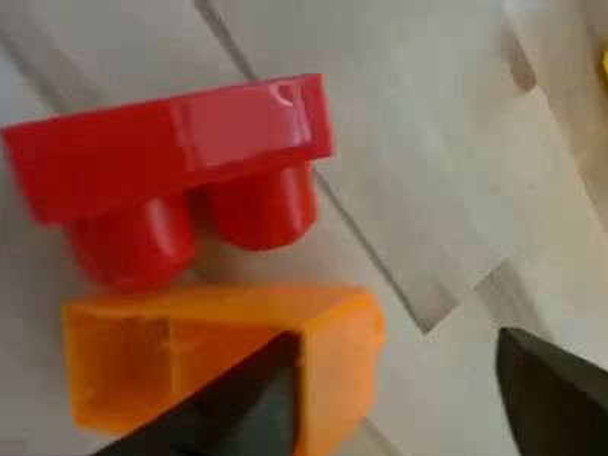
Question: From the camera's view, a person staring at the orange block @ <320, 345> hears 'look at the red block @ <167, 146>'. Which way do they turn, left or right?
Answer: left

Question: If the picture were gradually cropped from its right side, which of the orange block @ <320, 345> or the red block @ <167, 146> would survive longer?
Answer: the red block

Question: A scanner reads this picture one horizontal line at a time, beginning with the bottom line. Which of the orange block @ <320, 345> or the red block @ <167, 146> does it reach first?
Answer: the orange block

